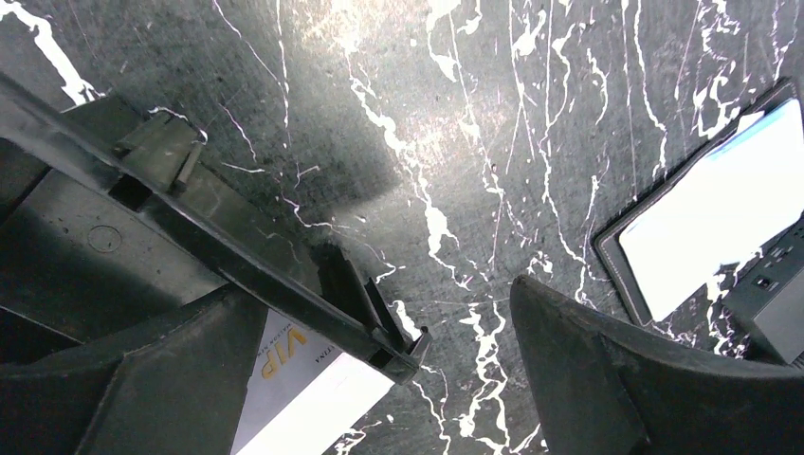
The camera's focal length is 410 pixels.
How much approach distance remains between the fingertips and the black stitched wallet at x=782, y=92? Close to 5.7 in.
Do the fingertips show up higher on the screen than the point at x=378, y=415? Yes.
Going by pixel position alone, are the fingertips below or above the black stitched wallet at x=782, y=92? In the photo, the fingertips are below the black stitched wallet at x=782, y=92.
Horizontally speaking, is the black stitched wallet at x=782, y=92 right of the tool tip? yes
